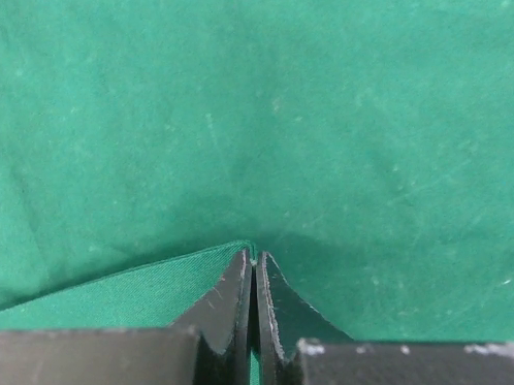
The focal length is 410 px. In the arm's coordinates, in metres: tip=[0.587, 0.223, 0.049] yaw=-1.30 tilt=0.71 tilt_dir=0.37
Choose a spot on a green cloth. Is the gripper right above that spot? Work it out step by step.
Green cloth: pixel (365, 118)
Going straight down, the gripper lands at: (259, 245)
Offset right in the image ≈ 0.041 m
Offset up in the image ≈ 0.052 m
Image right, in the arm's axes = (cos(yaw), sin(yaw)) = (cos(-1.30), sin(-1.30)) = (0.267, -0.964)
Image up, in the arm's axes = (-sin(yaw), cos(yaw)) = (0.964, 0.267)
Move = offset right × image right + offset up × image up = 0.041 × (0.267, -0.964) + 0.052 × (0.964, 0.267) = (0.061, -0.026) m
Target = tip + move = (0.587, 0.223) + (0.061, -0.026) = (0.648, 0.197) m
Length of the move = √(0.061² + (-0.026)²) = 0.066 m
Lined up (within 0.02 m)? 0.066 ≥ 0.02, so no
